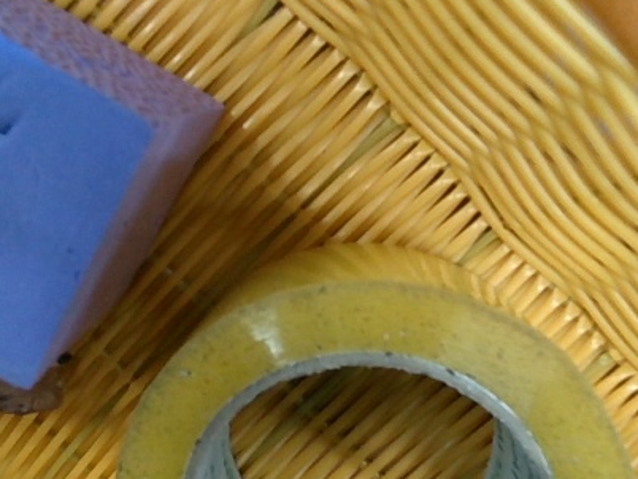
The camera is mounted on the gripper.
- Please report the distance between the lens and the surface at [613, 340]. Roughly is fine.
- 163 millimeters from the camera.
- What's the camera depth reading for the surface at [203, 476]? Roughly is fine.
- 137 millimeters from the camera.
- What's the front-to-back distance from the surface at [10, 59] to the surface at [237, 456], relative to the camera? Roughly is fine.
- About 72 millimeters.
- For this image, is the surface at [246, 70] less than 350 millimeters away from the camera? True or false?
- true
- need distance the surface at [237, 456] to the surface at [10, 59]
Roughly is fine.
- Around 122 millimeters.
